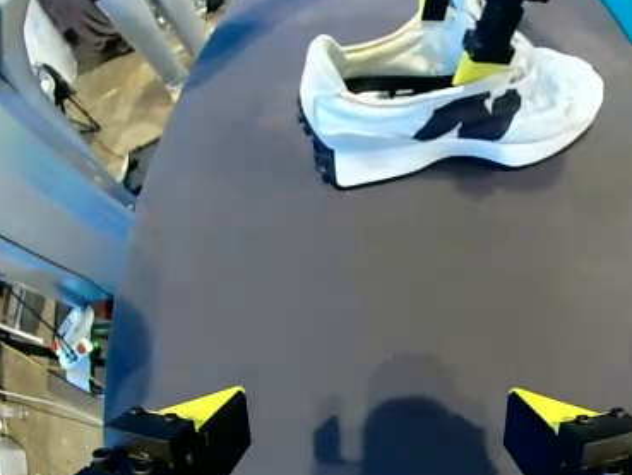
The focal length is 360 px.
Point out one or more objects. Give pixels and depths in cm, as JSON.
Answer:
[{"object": "shoe", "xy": [449, 100], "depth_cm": 23.4}]

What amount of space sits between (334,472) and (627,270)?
0.973 ft

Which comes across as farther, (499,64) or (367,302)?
(367,302)

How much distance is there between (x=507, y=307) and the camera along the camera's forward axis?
24.2cm

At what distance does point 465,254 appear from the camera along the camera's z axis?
0.268 m

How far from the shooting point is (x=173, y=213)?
36.5cm

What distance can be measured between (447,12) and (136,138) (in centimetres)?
181.8

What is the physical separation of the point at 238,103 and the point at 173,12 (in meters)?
1.456

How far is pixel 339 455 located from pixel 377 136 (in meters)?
0.241

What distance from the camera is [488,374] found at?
227mm

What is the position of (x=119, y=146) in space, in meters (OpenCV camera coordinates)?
(-1.084, -0.498, 1.709)

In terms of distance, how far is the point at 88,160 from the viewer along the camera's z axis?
0.643m

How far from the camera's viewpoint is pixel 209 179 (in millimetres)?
370

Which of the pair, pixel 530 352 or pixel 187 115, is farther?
pixel 187 115

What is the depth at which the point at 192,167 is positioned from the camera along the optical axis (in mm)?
384

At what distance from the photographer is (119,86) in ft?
6.597

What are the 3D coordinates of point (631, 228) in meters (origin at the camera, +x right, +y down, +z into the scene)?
(0.279, -0.014, 0.231)

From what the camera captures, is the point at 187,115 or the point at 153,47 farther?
the point at 153,47
